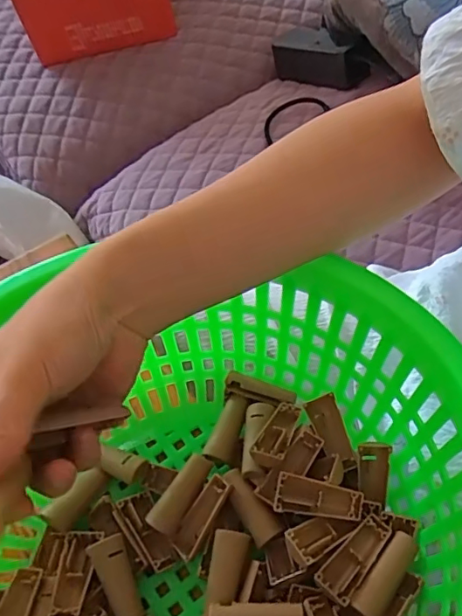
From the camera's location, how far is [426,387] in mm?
283

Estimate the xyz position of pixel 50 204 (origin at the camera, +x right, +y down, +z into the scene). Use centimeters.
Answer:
(-22.1, -12.7, 73.8)

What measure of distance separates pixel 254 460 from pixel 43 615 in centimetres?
14.0

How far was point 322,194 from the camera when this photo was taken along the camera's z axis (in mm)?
280

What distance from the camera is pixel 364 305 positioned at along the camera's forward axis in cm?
30.2

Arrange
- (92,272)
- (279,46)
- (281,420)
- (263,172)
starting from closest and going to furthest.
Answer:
1. (92,272)
2. (263,172)
3. (281,420)
4. (279,46)

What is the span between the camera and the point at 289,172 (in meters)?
0.283

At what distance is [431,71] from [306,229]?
0.324 ft

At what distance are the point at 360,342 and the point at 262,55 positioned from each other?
2.008 feet

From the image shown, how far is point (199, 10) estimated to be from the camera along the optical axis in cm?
84.6

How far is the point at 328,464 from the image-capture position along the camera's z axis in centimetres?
32.5

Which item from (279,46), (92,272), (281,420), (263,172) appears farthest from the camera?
(279,46)

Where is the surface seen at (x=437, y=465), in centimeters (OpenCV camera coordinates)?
(11.5, 8.8, 28.0)

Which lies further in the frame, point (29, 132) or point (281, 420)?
point (29, 132)

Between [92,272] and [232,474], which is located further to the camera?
[232,474]

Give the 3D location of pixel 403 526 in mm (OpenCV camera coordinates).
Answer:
(102, 127, 295)

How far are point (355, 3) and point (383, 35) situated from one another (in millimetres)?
69

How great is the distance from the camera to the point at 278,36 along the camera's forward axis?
0.810 m

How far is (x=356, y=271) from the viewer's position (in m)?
0.300

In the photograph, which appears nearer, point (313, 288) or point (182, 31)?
point (313, 288)

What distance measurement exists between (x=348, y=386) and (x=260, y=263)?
4.31 inches

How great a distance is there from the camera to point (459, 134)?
0.264 metres
